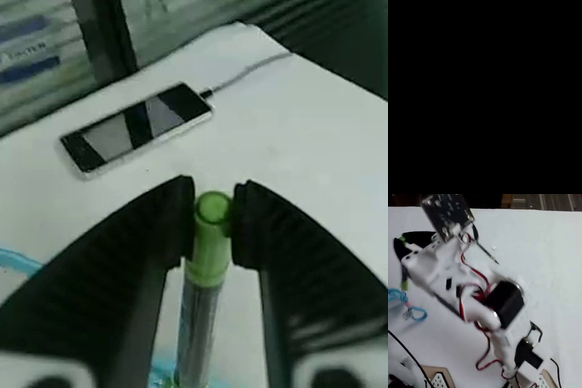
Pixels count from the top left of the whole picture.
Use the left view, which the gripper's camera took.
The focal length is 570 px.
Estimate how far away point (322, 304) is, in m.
0.092
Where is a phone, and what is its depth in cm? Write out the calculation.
Pixel: (137, 130)
Edges: (71, 157), (201, 95)
Size in pixels = √((201 − 71)² + (157 − 95)²) = 144 px
True size ≈ 16.7 cm
Distance from the camera = focal length × true size / size in pixels = 570 × 16.7 / 144 = 66.1 cm
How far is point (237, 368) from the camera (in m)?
0.417
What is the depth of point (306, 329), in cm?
8.7
